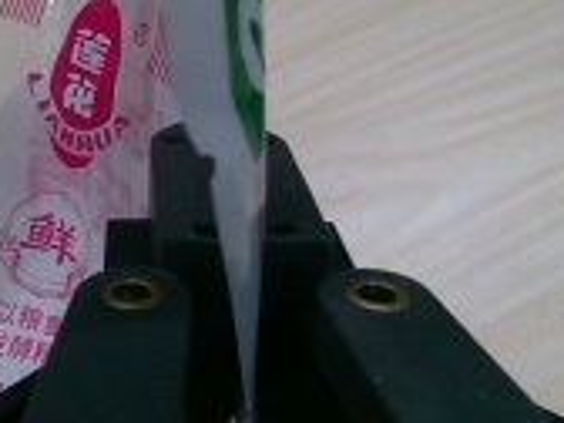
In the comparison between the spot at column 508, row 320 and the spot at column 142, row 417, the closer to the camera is the spot at column 142, row 417.
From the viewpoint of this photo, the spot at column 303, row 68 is 0.301 m away.
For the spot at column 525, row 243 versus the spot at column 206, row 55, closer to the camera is the spot at column 206, row 55.
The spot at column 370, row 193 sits 0.267 m from the camera.
